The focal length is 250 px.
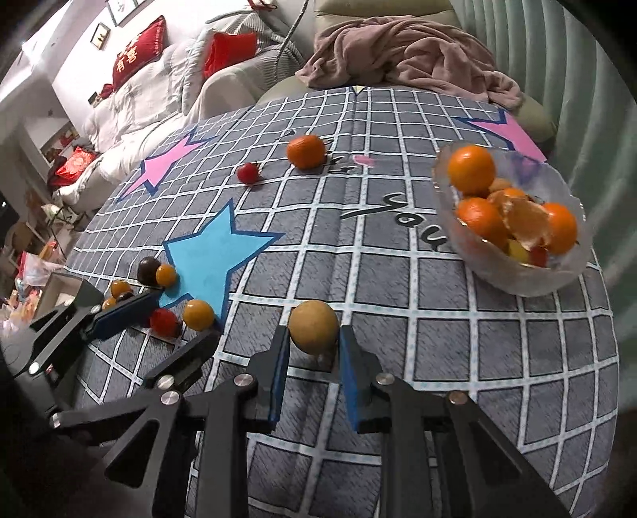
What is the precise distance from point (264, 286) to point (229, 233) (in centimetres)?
7.0

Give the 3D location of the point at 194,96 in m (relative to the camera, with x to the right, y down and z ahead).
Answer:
(-0.537, -0.801, 0.802)

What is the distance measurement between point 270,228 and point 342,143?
13.7 cm

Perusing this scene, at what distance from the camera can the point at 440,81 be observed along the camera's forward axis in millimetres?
450

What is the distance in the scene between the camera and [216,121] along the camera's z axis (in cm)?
41.8

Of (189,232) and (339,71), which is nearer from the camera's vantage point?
(189,232)

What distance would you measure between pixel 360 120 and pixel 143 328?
1.112ft

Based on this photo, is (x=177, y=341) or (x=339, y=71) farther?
(x=339, y=71)

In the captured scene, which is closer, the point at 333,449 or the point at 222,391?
the point at 222,391

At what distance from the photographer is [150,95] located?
3.720ft

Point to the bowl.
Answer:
[569,275]

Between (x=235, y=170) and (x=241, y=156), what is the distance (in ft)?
0.12

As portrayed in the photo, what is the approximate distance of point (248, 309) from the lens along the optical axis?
6.24 inches

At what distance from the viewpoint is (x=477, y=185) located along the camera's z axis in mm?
126

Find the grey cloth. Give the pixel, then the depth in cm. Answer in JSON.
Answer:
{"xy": [398, 279], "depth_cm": 14.6}

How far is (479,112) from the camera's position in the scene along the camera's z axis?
9.91 inches

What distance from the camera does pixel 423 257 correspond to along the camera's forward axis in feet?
0.49

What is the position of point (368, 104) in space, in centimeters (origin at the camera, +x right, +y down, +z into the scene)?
(8.5, -25.4, 30.2)

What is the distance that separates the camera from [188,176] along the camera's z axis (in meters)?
0.29
